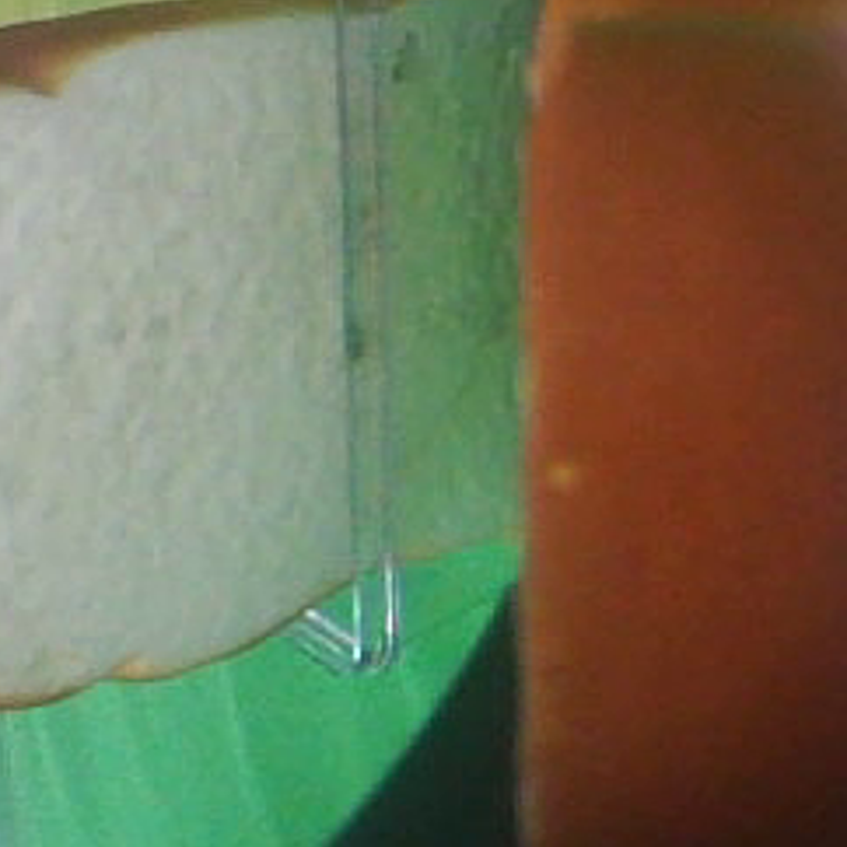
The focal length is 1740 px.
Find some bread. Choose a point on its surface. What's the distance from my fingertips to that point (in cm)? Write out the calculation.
Where the fingertips would meet: pixel (689, 694), depth ≈ 12.0 cm
Bread: pixel (61, 334), depth ≈ 24.2 cm
Forward = object depth − fingertip depth = 24.2 − 12.0 = 12.2 cm
Right of the fingertips ≈ -8.6 cm
Down from the fingertips ≈ -1.8 cm
Total distance = √(forward² + right² + down²) = √(12.2² + (-8.6)² + (-1.8)²) = 15.0 cm
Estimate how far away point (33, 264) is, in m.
0.237
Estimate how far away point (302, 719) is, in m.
0.420
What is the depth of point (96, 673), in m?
0.255
